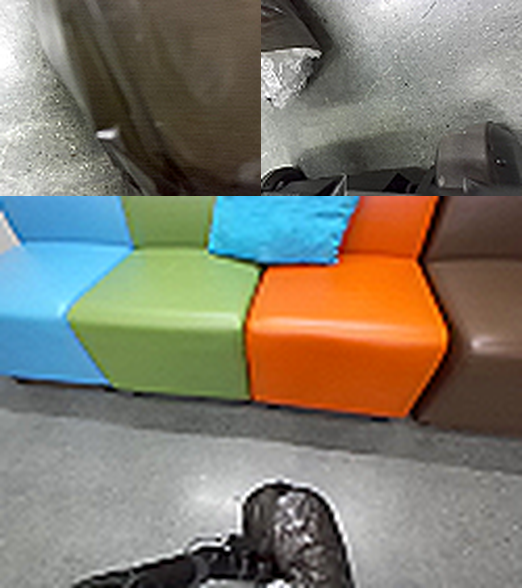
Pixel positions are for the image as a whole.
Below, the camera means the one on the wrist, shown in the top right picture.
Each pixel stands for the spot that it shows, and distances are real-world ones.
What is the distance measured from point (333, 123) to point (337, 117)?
1.04 inches

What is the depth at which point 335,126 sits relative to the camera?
0.443m

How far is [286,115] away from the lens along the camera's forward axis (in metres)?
0.548

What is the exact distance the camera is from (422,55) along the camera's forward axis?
291 millimetres

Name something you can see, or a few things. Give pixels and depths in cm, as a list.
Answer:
- bag [283, 73]: 33.9 cm

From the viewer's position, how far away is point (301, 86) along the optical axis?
0.437 metres

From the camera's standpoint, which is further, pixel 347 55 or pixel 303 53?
pixel 347 55

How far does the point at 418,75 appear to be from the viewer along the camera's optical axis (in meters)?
0.304

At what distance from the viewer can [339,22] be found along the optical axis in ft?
1.161

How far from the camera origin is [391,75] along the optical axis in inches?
12.93

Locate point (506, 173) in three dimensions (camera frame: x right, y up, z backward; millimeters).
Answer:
(98, -66, -168)

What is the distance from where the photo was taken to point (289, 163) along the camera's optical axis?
62.9 centimetres

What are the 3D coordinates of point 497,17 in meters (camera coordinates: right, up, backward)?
(0.127, 0.096, -0.234)

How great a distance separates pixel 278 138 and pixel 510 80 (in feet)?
2.205

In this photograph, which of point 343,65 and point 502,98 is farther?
point 343,65

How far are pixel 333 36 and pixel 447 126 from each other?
0.274 m

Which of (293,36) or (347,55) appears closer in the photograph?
(293,36)

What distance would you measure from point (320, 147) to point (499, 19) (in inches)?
18.74
